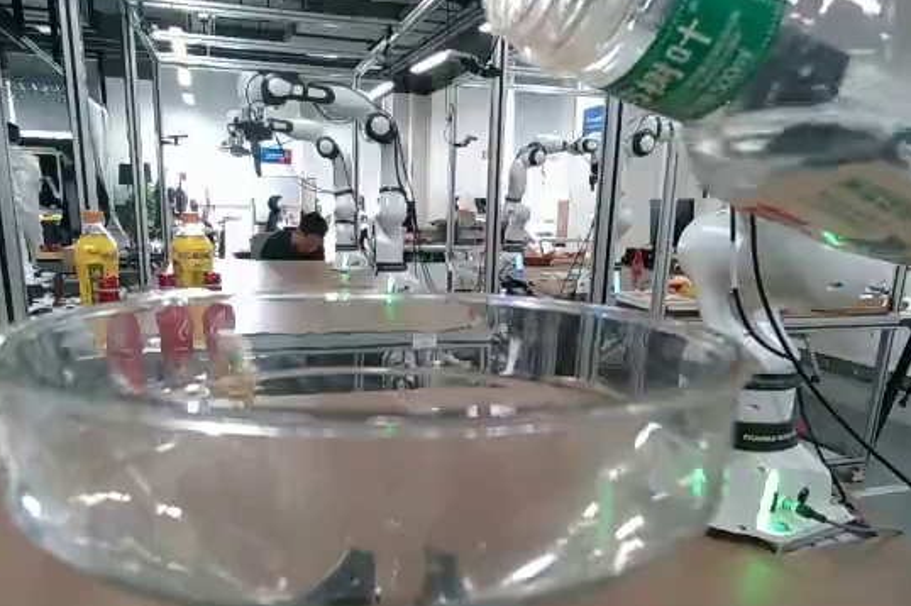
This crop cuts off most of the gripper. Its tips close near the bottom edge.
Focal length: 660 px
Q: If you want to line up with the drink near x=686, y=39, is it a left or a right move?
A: Right.
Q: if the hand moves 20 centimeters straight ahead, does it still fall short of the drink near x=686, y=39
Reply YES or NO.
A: NO.
